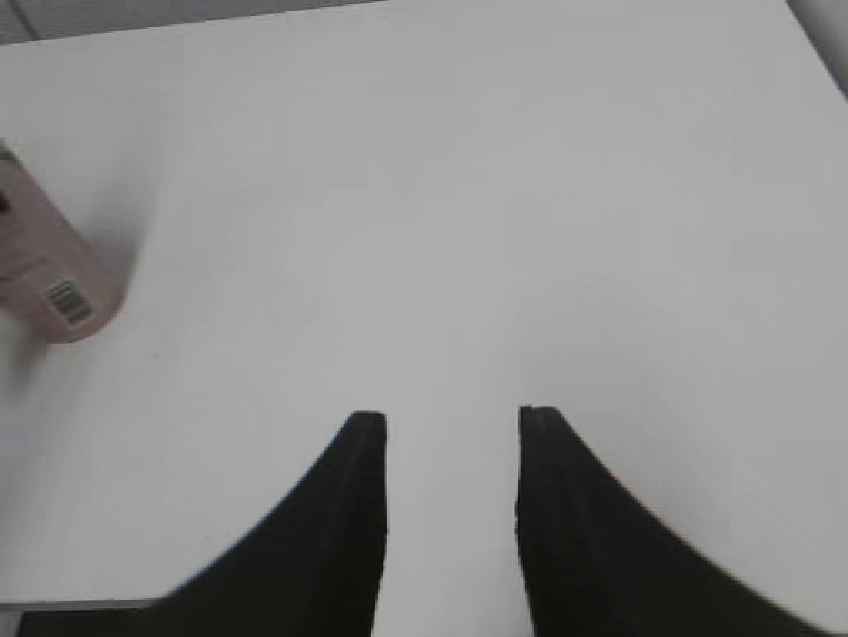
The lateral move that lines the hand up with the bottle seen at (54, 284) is 24.1cm left.
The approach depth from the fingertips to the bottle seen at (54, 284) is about 31.3cm.
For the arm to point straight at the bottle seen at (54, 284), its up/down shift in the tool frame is 9.0cm down.
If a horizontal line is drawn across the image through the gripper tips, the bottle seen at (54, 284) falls above it.
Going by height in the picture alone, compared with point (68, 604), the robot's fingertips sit higher.
